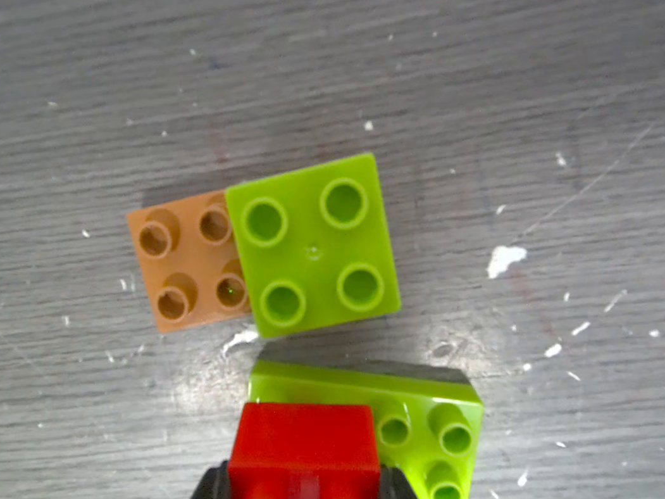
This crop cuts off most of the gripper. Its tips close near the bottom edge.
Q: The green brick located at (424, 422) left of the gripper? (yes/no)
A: No.
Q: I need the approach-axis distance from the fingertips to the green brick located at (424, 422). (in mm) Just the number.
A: 17
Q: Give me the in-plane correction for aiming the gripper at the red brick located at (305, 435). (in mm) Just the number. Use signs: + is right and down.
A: -4, -10
